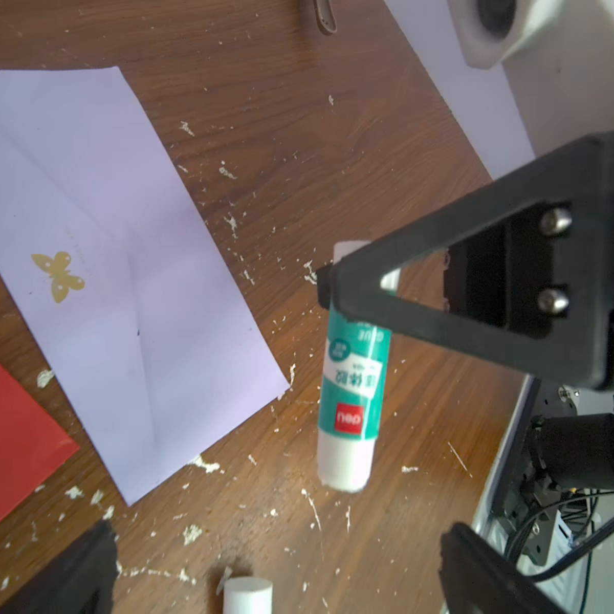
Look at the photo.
**I'd like to know the width of the purple envelope at (83,256). Give it in cm. Tell me briefly.**
Just about 11.0cm.

**I want to know how far the purple envelope at (83,256) is from the camera. Give it in cm. Tell me briefly.**
Somewhere near 18.1cm.

**Compute the norm of the vector from the purple envelope at (83,256) to the glue stick at (349,394). Give it in cm. Tell me briefly.**
Looks like 15.1cm.

